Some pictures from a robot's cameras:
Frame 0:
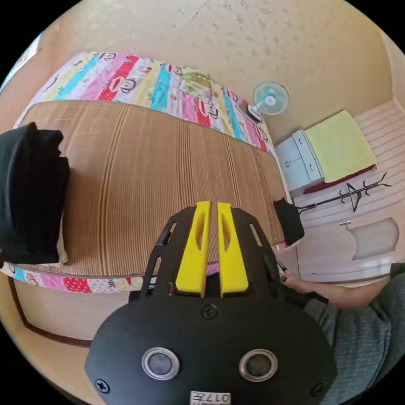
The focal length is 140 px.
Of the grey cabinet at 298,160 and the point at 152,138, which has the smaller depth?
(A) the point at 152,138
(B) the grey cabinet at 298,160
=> (A)
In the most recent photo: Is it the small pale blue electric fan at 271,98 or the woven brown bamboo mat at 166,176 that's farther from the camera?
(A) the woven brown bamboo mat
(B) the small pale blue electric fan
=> (B)
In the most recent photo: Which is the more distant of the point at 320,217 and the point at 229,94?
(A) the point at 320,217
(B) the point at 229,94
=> (A)
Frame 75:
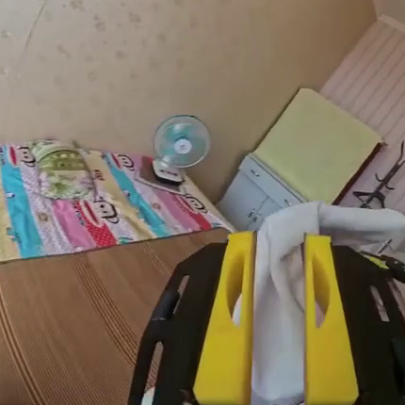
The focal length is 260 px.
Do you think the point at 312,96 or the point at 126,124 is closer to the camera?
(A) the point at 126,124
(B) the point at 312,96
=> (A)
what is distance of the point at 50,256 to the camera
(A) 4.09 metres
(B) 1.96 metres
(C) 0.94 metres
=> (C)
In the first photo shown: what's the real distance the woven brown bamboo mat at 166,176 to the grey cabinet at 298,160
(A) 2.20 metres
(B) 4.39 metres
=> (A)
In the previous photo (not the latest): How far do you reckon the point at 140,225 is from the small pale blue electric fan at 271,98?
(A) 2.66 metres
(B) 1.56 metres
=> (B)
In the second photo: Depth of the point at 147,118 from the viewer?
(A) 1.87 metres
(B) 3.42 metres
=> (A)
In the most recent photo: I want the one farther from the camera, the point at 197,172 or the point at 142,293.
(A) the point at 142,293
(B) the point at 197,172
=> (B)
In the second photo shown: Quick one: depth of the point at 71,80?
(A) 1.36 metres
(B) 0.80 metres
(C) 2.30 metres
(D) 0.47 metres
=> (A)
